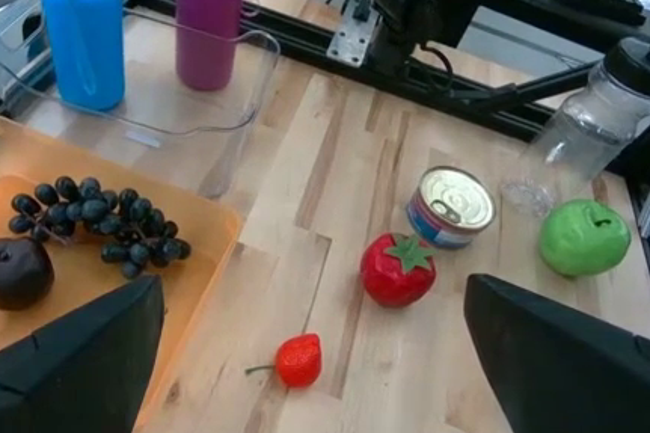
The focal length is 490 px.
Imagine a barrier running down the left edge of the frame. Which would be nearer to it sideways, the small red fruit at (398,272) or the dark purple round fruit at (14,275)?
The dark purple round fruit

If the dark purple round fruit at (14,275) and the small red fruit at (398,272) were packed into a tray keeping their left-to-right order from the photo, which end would the small red fruit at (398,272) go in, right or left?
Right

